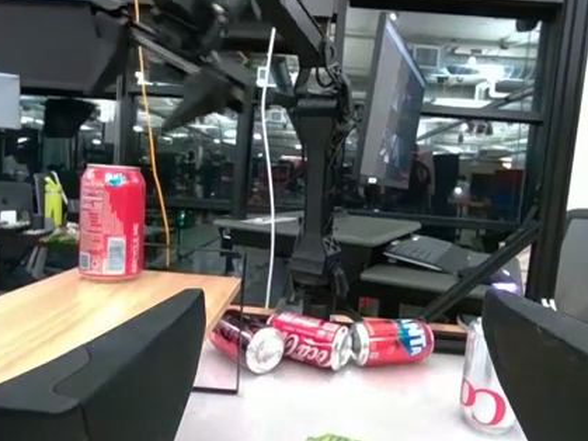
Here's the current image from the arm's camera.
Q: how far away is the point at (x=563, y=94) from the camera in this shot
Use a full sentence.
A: From the viewpoint of this photo, the point at (x=563, y=94) is 2.3 feet away.
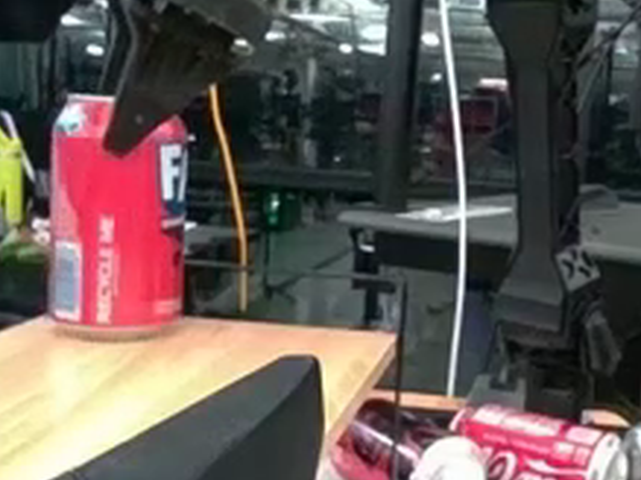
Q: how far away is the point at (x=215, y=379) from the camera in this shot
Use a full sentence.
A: From the viewpoint of this photo, the point at (x=215, y=379) is 1.5 feet away.
